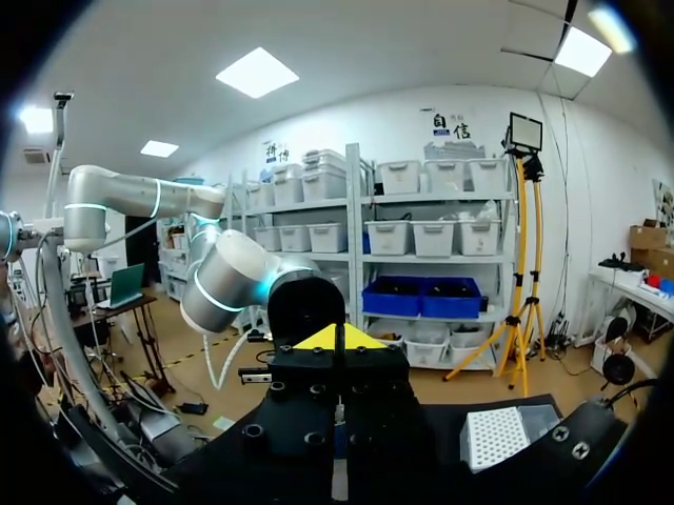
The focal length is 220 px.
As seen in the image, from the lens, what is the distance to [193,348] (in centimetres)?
176.2

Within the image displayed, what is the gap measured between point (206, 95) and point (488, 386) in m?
3.69

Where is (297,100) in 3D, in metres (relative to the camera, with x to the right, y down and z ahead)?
(-0.503, -1.658, 2.108)

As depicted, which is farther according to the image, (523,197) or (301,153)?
(301,153)

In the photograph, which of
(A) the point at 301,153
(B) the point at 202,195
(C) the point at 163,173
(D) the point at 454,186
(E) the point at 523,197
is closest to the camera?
(B) the point at 202,195

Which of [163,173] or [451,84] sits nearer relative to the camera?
[451,84]

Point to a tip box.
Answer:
(495, 437)

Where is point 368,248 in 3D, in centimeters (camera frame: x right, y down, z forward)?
(19.7, 2.1, 165.7)

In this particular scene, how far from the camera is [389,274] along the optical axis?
2069mm

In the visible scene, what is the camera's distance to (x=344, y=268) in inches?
82.91

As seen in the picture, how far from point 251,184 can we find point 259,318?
1.47 m

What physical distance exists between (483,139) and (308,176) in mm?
1659

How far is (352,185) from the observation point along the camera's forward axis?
158.9 centimetres

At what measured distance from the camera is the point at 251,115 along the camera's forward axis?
2.30 meters

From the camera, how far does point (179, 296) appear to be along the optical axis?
2982mm

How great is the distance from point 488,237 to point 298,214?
1.82m

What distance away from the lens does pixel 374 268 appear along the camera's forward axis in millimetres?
2027

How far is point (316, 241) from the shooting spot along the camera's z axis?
179.9 centimetres
